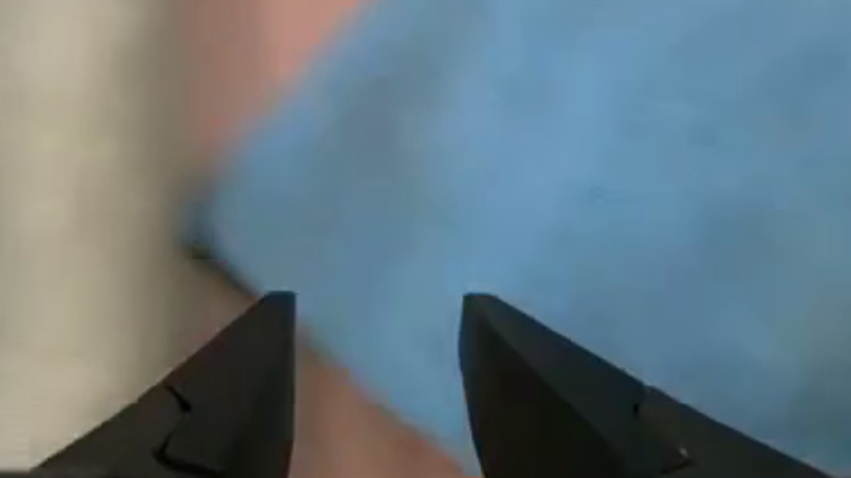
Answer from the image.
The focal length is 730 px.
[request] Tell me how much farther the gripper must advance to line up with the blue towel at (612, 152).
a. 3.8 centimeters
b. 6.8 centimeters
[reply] b
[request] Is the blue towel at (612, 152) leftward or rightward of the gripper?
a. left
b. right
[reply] b
